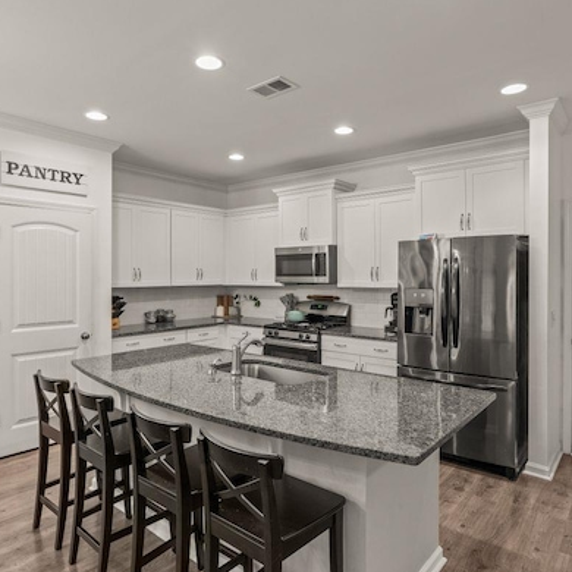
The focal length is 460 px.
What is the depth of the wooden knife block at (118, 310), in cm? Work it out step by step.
Edges: (116, 294), (116, 330)
True size ≈ 36.3 cm
Apparent size = 330 - 294 = 36 px
Distance = focal length × true size / apparent size = 460 × 36.3 / 36 = 463.8 cm
